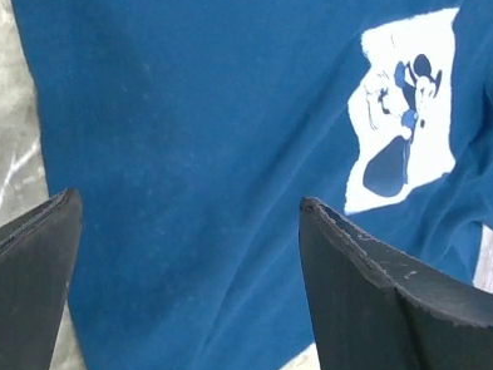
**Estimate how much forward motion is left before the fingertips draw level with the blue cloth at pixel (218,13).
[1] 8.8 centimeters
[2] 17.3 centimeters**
2

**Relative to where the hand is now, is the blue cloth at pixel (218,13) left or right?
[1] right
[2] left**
1

